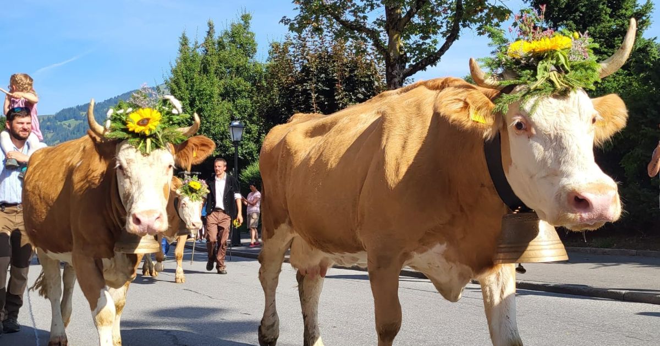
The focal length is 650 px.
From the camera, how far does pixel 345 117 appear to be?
201 inches

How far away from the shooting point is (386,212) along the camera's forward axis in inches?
147

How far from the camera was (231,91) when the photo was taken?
149 feet

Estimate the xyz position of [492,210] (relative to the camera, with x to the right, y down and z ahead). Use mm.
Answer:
(889, 203, 3551)

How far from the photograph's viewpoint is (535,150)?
308 cm

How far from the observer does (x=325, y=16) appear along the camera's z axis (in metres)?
14.9

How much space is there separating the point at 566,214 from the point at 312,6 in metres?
12.3

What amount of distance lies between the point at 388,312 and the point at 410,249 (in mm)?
381

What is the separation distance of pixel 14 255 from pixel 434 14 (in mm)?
10854

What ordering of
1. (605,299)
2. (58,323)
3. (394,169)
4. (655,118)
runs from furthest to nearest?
(655,118)
(605,299)
(58,323)
(394,169)

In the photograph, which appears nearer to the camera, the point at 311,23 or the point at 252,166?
the point at 311,23

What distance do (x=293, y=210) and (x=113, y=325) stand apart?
1.70 meters

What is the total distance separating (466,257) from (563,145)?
3.11 feet

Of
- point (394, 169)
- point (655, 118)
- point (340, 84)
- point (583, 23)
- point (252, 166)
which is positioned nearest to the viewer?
point (394, 169)

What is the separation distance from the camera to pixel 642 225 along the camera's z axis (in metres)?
14.9

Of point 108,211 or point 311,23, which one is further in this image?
point 311,23

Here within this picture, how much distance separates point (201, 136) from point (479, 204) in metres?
2.49

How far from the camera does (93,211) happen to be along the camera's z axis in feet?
16.0

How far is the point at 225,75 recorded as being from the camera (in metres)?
47.7

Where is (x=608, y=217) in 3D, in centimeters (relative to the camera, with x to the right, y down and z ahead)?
(117, 19, 274)

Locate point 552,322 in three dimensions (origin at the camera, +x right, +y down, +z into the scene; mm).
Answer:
(2323, 1559, 6781)

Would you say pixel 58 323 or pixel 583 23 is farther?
pixel 583 23

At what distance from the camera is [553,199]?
9.71 feet
